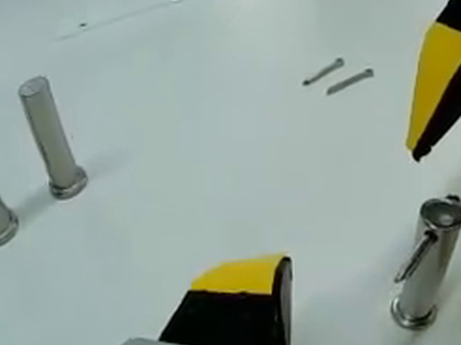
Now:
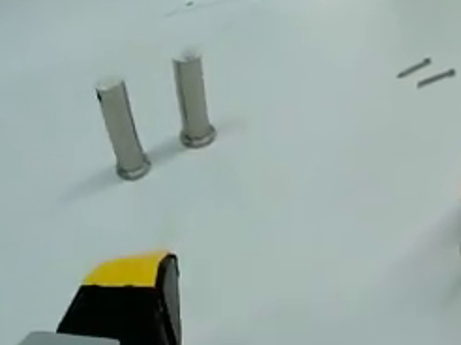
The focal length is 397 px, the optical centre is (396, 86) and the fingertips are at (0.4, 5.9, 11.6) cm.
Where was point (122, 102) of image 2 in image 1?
out of view
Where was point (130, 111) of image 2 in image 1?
out of view
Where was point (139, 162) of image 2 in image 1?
[5, 221]
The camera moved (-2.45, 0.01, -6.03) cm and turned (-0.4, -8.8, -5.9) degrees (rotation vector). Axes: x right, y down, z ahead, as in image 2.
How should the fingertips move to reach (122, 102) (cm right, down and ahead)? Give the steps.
In image 1: out of view, so can't triangulate
Depth ≈ 18.5 cm
Right of the camera ≈ -15.5 cm
Down from the camera ≈ 0.9 cm
From the fingertips = (right, down, depth) − fingertips = (-15.5, 0.9, 18.5) − (0.4, 5.9, 11.6) = (-15.9, -5.0, 6.9) cm
Between the fingers? no
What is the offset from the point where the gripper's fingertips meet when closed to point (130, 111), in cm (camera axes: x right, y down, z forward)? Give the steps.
In image 1: out of view, so can't triangulate
Depth ≈ 19.4 cm
Right of the camera ≈ -15.7 cm
Down from the camera ≈ 1.5 cm
From the fingertips = (right, down, depth) − fingertips = (-15.7, 1.5, 19.4) − (0.4, 5.9, 11.6) = (-16.1, -4.4, 7.8) cm
Between the fingers? no
